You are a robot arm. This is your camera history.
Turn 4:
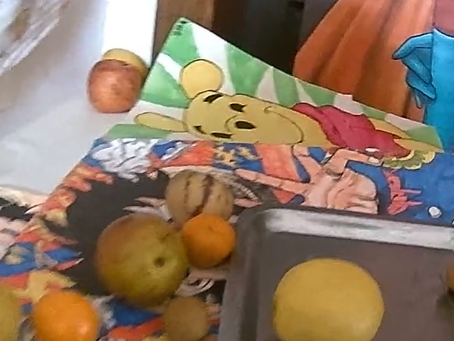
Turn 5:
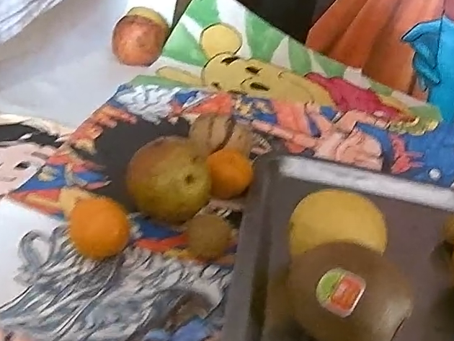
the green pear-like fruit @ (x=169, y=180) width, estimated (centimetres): 5.3
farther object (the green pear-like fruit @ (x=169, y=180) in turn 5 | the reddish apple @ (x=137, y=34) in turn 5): reddish apple
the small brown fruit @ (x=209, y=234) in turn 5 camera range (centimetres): 30.9
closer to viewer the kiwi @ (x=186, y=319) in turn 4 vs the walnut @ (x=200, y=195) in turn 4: kiwi
